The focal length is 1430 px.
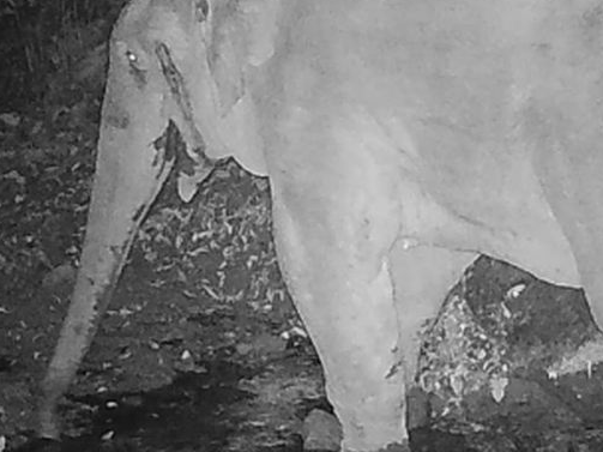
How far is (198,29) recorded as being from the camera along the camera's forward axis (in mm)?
4897

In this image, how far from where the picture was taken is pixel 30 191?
9.80m

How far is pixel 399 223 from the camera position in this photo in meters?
4.63

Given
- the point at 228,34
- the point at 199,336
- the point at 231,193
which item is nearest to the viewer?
the point at 228,34

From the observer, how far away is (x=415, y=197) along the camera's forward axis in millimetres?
4581

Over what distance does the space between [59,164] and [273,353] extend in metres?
4.09

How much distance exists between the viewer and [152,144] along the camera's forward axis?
514cm

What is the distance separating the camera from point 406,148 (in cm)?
440

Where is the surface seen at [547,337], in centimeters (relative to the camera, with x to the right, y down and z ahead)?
(103, 47, 597)

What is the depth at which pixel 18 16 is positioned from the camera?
465 inches

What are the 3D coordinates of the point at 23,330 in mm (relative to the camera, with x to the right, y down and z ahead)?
(-1379, 517, 7113)

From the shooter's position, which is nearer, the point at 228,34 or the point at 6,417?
the point at 228,34

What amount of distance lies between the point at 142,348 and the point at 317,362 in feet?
2.89

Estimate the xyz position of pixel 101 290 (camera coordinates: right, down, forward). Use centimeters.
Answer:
(-74, 24, 528)

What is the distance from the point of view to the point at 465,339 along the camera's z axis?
5885 millimetres

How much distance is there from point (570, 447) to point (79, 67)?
6470 millimetres

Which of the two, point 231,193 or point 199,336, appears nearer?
point 199,336

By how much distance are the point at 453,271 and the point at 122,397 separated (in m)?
1.70

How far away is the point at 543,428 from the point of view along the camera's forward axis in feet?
17.9

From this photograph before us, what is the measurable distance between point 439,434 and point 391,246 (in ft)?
3.73

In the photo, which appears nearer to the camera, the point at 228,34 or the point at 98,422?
the point at 228,34

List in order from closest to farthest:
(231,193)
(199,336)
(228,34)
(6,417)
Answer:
(228,34), (6,417), (199,336), (231,193)

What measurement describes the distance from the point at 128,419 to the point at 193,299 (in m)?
1.89
